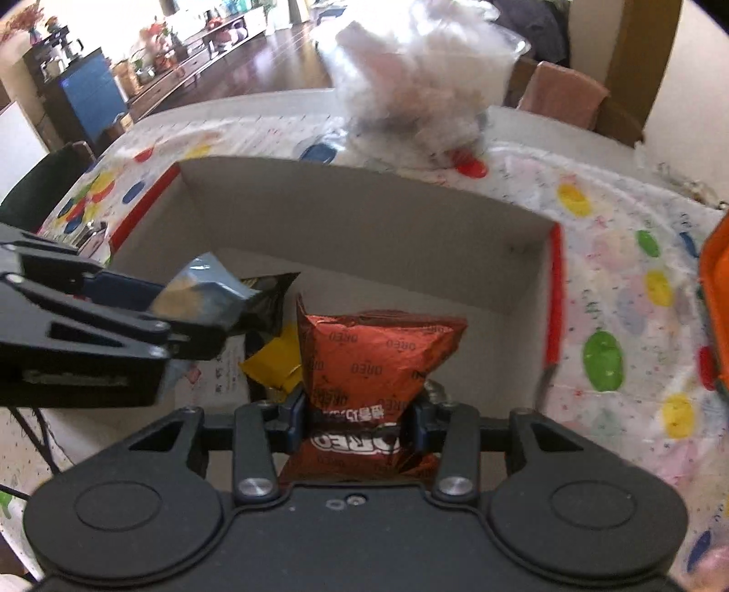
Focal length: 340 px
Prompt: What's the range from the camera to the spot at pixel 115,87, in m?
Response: 1.507 m

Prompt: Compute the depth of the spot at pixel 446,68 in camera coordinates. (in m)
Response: 0.243 m

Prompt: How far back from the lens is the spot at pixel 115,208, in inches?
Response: 14.8 in

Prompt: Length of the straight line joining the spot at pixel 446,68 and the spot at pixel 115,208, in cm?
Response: 45.0 cm

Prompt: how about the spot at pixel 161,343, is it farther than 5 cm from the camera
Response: yep

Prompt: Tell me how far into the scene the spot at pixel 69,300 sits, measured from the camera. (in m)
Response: 0.083 m

